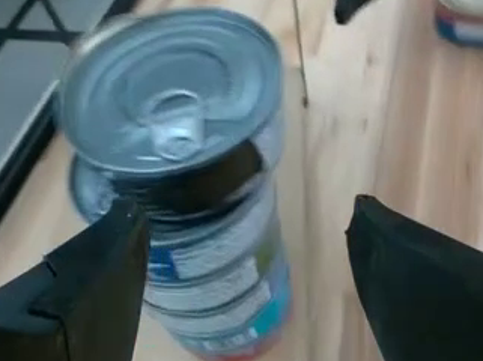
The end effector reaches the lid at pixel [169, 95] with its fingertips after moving 2.2 cm left, 0.9 cm up and 7.7 cm forward.
